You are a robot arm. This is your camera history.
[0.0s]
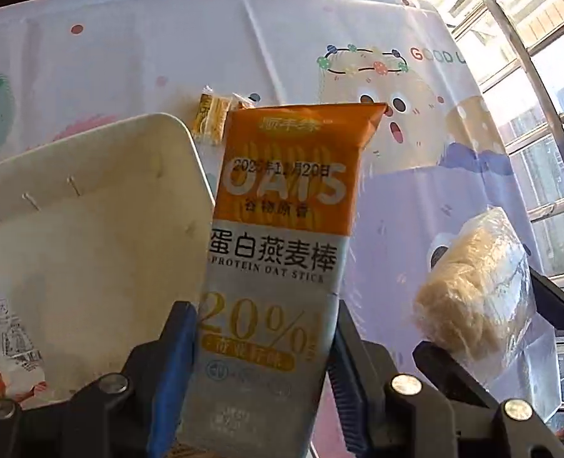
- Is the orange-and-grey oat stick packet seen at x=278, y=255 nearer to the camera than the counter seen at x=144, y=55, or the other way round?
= orange-and-grey oat stick packet
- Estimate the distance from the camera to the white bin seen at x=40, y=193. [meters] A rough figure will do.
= 0.25
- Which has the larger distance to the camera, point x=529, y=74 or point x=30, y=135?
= point x=529, y=74
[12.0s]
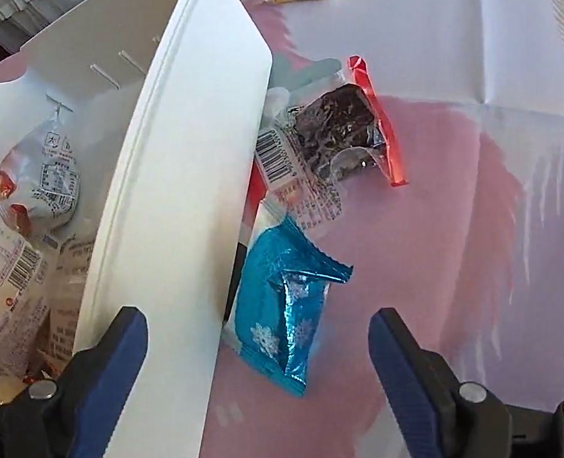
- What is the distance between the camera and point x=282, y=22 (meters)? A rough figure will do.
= 0.23
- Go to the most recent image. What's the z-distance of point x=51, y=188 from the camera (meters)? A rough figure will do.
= 0.24
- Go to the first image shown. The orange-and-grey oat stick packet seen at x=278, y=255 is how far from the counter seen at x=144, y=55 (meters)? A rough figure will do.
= 0.31
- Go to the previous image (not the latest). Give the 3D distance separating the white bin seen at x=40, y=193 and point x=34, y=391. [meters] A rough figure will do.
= 0.15
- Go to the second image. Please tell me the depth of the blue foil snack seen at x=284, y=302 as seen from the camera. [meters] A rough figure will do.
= 0.14
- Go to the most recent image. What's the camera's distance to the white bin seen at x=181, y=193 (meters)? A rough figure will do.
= 0.14
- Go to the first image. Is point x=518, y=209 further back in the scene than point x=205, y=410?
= yes
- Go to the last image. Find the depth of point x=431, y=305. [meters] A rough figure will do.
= 0.15
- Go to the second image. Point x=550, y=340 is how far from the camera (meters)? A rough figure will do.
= 0.12
